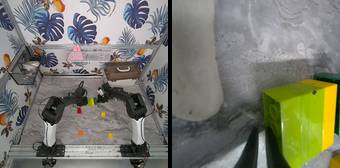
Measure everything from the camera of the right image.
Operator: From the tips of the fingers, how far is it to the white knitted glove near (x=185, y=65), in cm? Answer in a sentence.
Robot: The Euclidean distance from the gripper fingertips to the white knitted glove near (x=185, y=65) is 8.4 centimeters.
